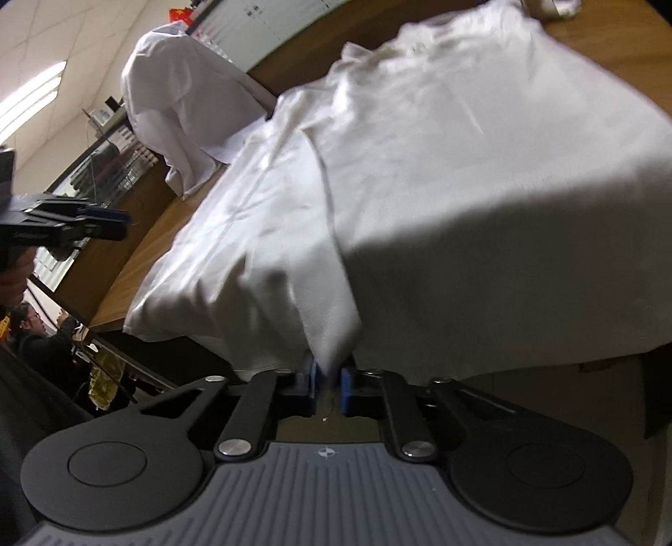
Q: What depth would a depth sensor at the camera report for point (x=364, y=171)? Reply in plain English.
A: Relative to the camera, point (x=364, y=171) sits at a depth of 17.7 cm.
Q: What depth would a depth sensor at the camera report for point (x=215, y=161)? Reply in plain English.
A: Relative to the camera, point (x=215, y=161) sits at a depth of 64.7 cm.
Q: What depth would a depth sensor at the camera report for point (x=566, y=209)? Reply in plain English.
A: Relative to the camera, point (x=566, y=209) sits at a depth of 8.6 cm.
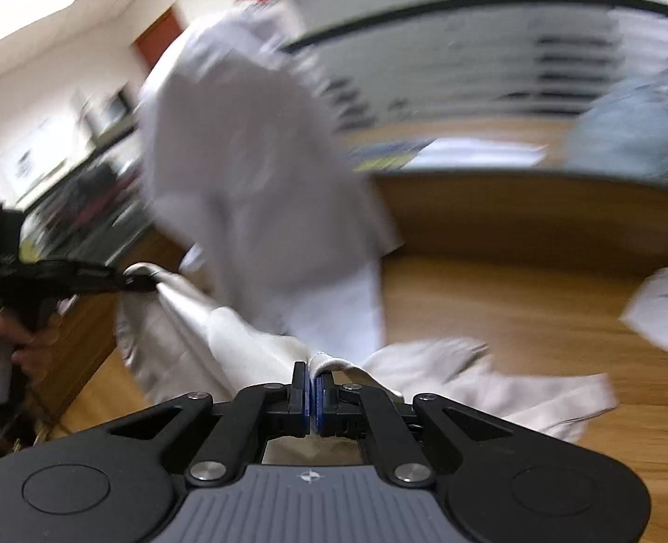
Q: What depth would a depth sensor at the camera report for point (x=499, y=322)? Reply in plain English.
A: Relative to the camera, point (x=499, y=322) sits at a depth of 35.6 cm.
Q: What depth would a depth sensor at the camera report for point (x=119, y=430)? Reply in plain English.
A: Relative to the camera, point (x=119, y=430) sits at a depth of 6.3 cm.
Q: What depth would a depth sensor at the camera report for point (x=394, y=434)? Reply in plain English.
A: Relative to the camera, point (x=394, y=434) sits at a depth of 6.9 cm.
